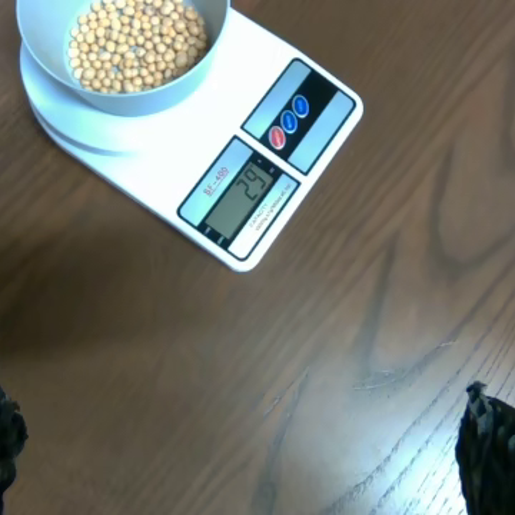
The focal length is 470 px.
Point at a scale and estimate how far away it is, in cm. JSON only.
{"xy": [219, 159], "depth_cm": 30.7}
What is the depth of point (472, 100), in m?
0.346
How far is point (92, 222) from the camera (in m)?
0.317
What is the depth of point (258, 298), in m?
0.310
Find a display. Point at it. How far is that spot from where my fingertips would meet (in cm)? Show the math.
Where the fingertips would meet: pixel (239, 422), depth ≈ 9.5 cm
Display: pixel (242, 198), depth ≈ 30.6 cm
Forward = object depth - fingertip depth = 30.6 - 9.5 = 21.1 cm
Right of the fingertips ≈ 0.0 cm
Down from the fingertips ≈ -7.3 cm
Distance = sqrt(forward^2 + right^2 + down^2) = sqrt(21.1^2 + 0.0^2 + (-7.3)^2) = 22.3 cm
